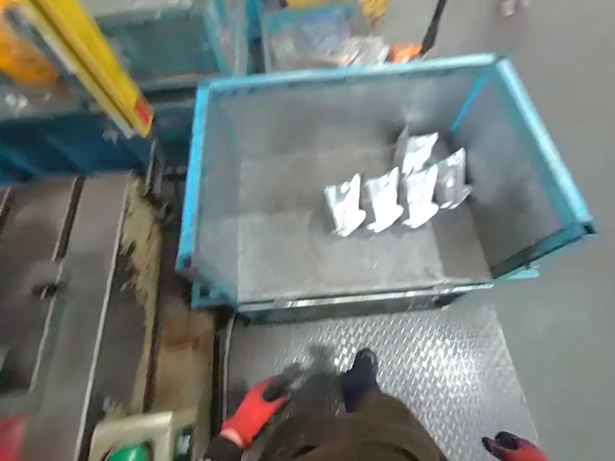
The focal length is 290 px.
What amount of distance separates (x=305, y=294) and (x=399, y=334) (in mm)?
525

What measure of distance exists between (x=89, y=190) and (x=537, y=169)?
49.89 inches

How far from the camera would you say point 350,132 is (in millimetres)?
1182

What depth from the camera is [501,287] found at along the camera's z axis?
4.128 feet

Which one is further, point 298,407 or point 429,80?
point 298,407

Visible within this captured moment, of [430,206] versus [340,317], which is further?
[340,317]

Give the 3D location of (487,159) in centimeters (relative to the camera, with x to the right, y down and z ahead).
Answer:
(62.6, -24.7, 101.4)

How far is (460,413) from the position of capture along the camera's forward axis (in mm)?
1150

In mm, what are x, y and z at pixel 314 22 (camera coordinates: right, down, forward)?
(49, -1578, 2210)

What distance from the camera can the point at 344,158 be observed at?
4.015ft

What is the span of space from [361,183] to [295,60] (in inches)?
60.35

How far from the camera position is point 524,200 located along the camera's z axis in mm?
863

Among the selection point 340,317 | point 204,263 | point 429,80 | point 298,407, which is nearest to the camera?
point 204,263

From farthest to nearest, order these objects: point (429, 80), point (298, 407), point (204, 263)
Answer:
point (298, 407) > point (429, 80) > point (204, 263)

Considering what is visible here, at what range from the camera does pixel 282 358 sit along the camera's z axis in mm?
1265

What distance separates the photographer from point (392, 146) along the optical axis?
1200mm

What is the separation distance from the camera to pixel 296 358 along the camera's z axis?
4.136 feet

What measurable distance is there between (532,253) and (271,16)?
2.179 m

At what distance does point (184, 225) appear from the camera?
72.7 cm

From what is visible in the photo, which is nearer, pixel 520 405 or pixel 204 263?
pixel 204 263

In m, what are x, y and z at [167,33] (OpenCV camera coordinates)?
(-0.651, -0.917, 1.352)

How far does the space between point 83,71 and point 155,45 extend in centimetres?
101.0

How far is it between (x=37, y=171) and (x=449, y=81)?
7.187 feet
